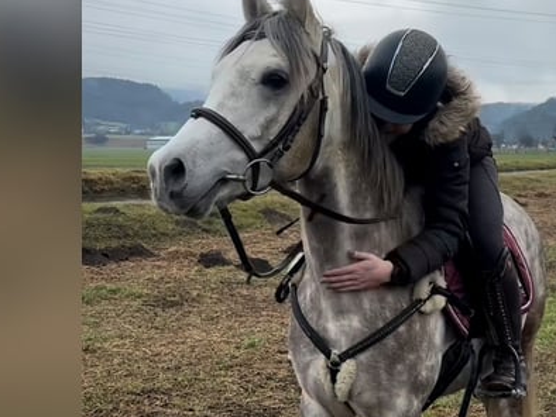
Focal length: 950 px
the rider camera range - 2.67 m.
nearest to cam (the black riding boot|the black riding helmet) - The black riding helmet.
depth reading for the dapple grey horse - 2.66 m.
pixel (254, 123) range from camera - 2.26 m.
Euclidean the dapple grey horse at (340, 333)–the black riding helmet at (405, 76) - 0.72 m.
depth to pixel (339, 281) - 2.58 m.
